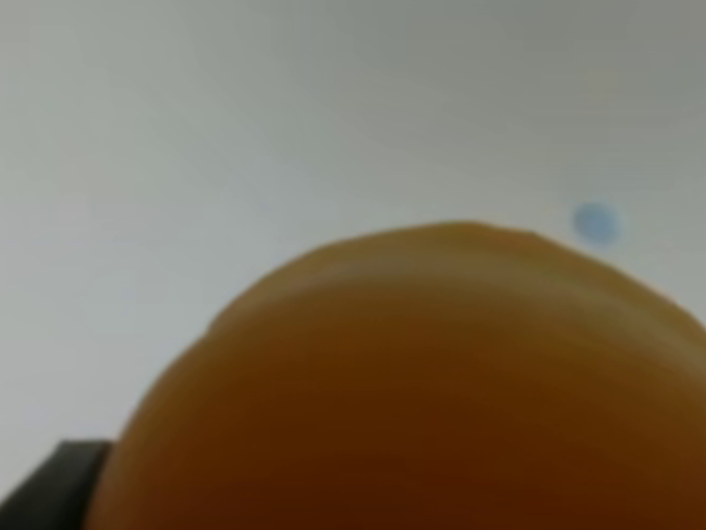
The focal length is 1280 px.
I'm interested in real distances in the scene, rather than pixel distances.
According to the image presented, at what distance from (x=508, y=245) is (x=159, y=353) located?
6.4cm

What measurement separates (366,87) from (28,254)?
64 millimetres

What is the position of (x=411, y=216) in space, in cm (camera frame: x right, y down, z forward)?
(1.0, -0.8, 21.2)

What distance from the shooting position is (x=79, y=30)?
20.2cm

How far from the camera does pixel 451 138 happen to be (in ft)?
0.676

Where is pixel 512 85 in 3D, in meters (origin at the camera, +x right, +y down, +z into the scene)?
(0.025, -0.028, 0.202)

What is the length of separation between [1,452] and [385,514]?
6.22 inches

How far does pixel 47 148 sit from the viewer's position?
211 millimetres

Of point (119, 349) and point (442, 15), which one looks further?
point (119, 349)

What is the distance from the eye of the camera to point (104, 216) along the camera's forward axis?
215mm

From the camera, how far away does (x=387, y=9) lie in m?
0.197

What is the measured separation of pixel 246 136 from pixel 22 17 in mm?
39

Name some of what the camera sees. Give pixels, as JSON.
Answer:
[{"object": "peach", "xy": [459, 465]}]

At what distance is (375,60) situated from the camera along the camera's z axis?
0.658ft

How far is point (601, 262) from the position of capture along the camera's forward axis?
0.212 metres

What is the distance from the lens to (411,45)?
0.199 m
